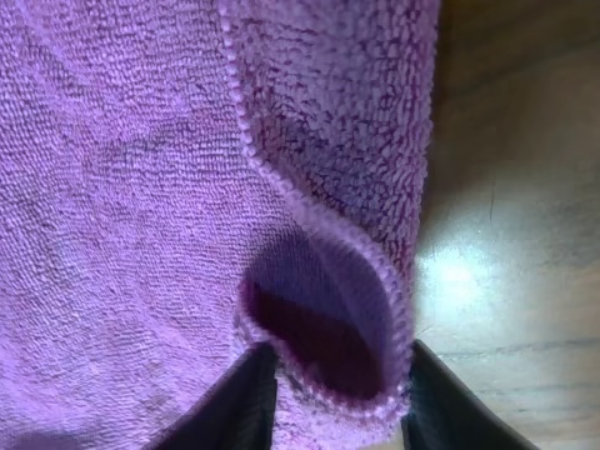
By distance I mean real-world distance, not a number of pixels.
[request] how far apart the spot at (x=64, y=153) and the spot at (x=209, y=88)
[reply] approx. 0.051m
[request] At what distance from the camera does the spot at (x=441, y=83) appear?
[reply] approx. 0.085m
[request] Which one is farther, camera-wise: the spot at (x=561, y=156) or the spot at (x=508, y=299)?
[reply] the spot at (x=508, y=299)
